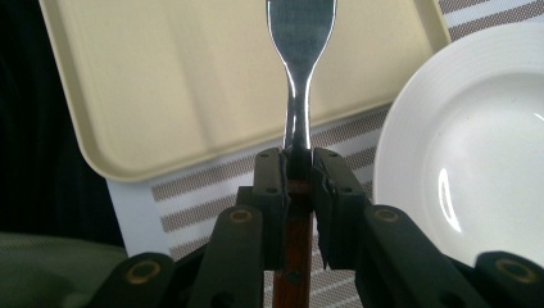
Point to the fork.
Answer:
(298, 96)

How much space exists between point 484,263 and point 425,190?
0.497 ft

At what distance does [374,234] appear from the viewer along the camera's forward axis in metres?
0.062

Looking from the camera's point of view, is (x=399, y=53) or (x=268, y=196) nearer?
(x=268, y=196)

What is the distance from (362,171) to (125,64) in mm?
193

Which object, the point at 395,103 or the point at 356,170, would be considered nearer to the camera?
the point at 395,103

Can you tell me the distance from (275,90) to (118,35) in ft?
0.411

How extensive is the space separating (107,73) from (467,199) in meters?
0.280

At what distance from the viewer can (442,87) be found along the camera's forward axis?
0.586 ft

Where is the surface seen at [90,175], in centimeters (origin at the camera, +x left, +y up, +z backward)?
(17.3, -2.0, -26.4)

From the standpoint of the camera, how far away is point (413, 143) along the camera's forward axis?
0.177 metres

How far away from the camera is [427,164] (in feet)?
0.639

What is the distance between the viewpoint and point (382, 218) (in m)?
0.067

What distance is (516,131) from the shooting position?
0.662 feet

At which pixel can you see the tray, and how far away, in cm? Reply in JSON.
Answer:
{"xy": [193, 77], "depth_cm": 20.8}

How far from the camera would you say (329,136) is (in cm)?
20.7

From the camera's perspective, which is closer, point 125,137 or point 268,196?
point 268,196

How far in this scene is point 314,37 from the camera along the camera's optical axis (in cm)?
8.4

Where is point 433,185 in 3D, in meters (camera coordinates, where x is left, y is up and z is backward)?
(-0.115, -0.023, -0.198)
